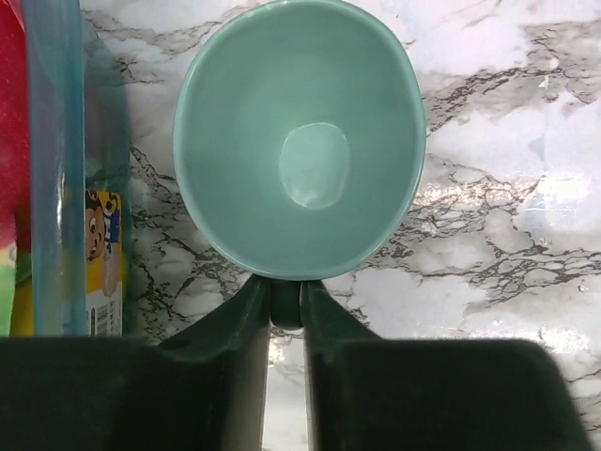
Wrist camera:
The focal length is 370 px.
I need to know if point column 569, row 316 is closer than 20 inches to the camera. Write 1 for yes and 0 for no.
1
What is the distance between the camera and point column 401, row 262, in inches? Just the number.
7.2
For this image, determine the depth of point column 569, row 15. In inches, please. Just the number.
6.7
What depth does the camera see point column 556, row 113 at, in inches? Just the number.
6.8
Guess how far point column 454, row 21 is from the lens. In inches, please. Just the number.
6.9
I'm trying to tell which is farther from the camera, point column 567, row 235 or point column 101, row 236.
point column 567, row 235
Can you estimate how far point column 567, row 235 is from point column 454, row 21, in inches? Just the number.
4.6
